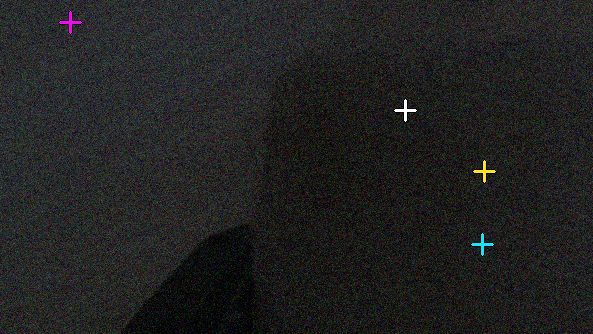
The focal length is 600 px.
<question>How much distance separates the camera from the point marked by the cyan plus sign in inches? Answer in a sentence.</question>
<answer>The estimated depth of the point marked by the cyan plus sign from the camera is 2.6 in.</answer>
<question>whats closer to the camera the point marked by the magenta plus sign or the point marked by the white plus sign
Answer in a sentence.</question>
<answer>Weighing the point marked by the magenta plus sign against the point marked by the white plus sign for camera distance, the nearer is the point marked by the white plus sign.</answer>
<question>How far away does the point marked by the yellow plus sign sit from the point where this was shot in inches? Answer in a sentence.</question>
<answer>The depth at the point marked by the yellow plus sign is 2.6 in.</answer>
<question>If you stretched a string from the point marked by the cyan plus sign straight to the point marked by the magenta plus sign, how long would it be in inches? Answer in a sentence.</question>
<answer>The direct distance between the point marked by the cyan plus sign and the point marked by the magenta plus sign works out to 6.4 in.</answer>
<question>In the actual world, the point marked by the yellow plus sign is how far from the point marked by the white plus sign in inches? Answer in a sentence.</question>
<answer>The direct distance between the point marked by the yellow plus sign and the point marked by the white plus sign works out to 0.5 in.</answer>
